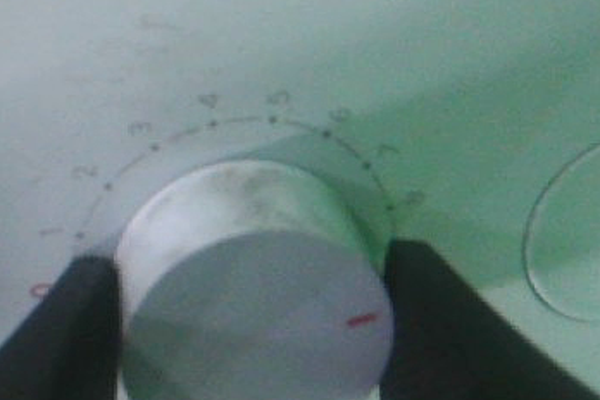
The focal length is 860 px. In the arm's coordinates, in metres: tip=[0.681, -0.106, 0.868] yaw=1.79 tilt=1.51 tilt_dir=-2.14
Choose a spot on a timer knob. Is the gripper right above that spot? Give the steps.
Timer knob: pixel (259, 311)
Where the gripper would land: (232, 314)
Offset right in the picture ≈ 0.012 m
Offset up in the picture ≈ -0.002 m
Picture right, in the arm's axes = (cos(yaw), sin(yaw)) = (cos(1.79), sin(1.79)) = (-0.217, 0.976)
Picture up, in the arm's axes = (-sin(yaw), cos(yaw)) = (-0.976, -0.217)
Move = offset right × picture right + offset up × picture up = 0.012 × (-0.217, 0.976) + (-0.002) × (-0.976, -0.217) = (-0.001, 0.012) m
Goal = tip + move = (0.681, -0.106) + (-0.001, 0.012) = (0.680, -0.094) m
Distance to move = √((-0.001)² + 0.012²) = 0.012 m
Lined up (within 0.02 m)? 0.012 < 0.02, so yes
